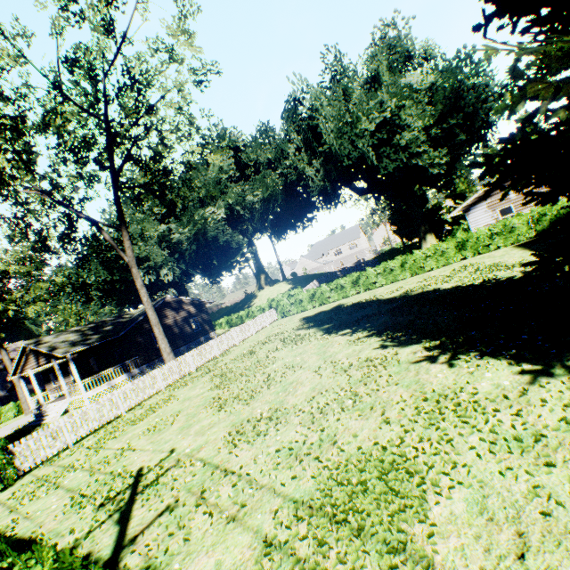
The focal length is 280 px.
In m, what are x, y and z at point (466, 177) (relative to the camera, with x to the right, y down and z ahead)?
(29.31, -17.36, 46.09)

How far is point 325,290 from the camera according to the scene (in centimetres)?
2692

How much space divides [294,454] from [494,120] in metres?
38.0

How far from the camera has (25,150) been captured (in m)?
15.8

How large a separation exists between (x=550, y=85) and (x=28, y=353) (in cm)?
3452

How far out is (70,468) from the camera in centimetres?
980

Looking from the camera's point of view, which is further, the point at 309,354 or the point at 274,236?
the point at 274,236

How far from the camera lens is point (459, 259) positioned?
71.4 ft

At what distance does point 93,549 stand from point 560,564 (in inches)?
281

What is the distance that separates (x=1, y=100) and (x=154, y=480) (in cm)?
1924

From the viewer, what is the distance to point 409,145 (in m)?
25.8

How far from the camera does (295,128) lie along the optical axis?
35.6 m

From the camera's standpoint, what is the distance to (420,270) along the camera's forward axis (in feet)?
75.0

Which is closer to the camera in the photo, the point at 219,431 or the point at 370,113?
the point at 219,431

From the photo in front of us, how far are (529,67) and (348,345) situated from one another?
9.53 metres

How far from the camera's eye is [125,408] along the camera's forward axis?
49.4 ft

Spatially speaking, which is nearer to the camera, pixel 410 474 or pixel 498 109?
pixel 410 474

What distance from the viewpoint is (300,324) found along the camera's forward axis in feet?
71.3

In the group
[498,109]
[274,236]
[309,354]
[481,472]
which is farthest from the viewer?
[274,236]

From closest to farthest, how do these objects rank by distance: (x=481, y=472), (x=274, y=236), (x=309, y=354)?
(x=481, y=472) → (x=309, y=354) → (x=274, y=236)

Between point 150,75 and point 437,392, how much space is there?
20.7 m

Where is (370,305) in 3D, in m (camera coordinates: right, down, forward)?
(5.45, 1.34, 18.27)

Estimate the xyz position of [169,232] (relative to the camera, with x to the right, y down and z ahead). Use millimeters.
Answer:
(-16934, -7780, 41844)
